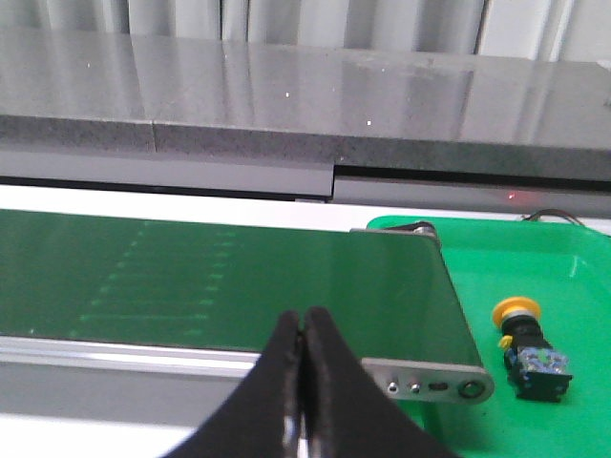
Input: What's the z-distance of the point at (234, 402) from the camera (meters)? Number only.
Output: 0.074
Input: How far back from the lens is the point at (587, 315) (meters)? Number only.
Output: 0.439
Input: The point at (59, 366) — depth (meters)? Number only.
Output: 0.296
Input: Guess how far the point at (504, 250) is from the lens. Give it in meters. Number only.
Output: 0.522
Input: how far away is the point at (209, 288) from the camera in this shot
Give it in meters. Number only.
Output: 0.338
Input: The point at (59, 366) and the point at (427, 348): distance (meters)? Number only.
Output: 0.230
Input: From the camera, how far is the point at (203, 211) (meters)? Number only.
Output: 0.583
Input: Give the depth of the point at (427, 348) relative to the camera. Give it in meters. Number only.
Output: 0.294
